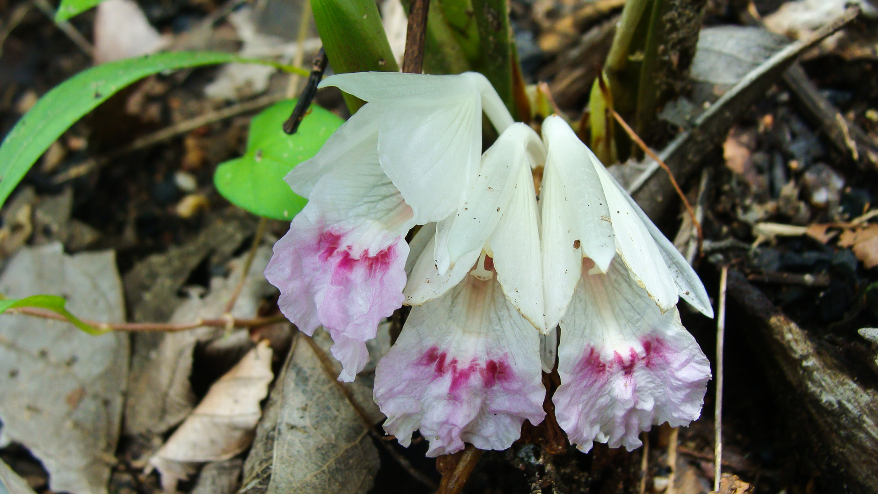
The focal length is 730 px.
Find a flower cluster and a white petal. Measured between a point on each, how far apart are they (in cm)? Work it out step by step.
Flower cluster: pixel (486, 272), depth: about 19.4 cm
White petal: pixel (624, 364), depth: about 18.6 cm
Difference across the image: about 4.1 cm
Depth difference = 19.4 - 18.6 = 0.8 cm
Total distance = sqrt(difference across the image^2 + depth difference^2) = sqrt(4.1^2 + 0.8^2) = 4.2 cm
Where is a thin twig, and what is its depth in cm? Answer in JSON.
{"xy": [153, 325], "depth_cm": 26.2}
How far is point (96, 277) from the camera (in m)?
0.305
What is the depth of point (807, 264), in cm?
23.9
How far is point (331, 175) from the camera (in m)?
0.193
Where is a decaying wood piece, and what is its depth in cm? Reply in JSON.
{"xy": [719, 123], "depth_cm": 25.1}
